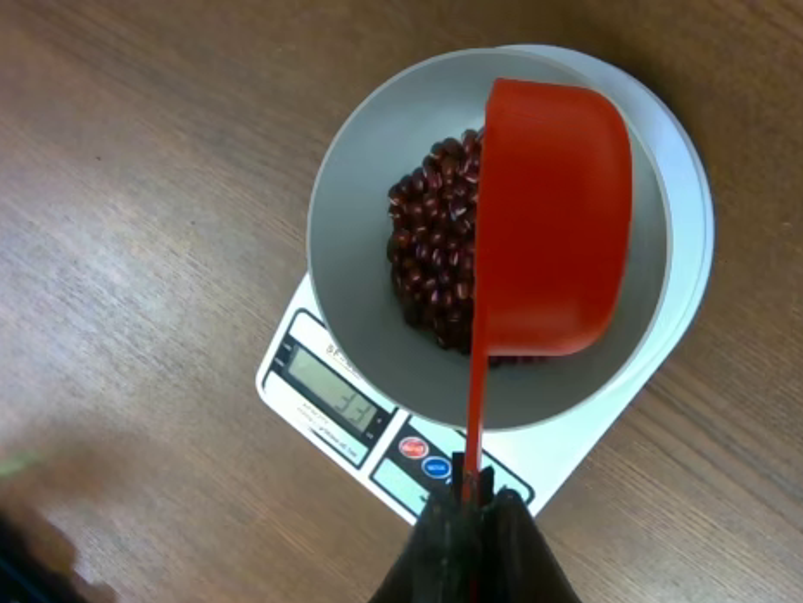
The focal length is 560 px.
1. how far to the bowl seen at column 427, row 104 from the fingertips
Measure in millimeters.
143 mm
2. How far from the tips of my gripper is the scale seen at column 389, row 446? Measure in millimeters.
185 mm
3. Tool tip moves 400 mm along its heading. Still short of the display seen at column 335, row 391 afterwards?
no
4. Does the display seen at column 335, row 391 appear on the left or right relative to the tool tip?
left
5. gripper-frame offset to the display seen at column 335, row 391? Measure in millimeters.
74 mm to the left, 79 mm down, 161 mm forward
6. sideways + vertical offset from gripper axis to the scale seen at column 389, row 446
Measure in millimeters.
48 mm to the left, 101 mm down
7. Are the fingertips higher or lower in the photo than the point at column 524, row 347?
lower
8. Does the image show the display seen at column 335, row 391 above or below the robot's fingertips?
above
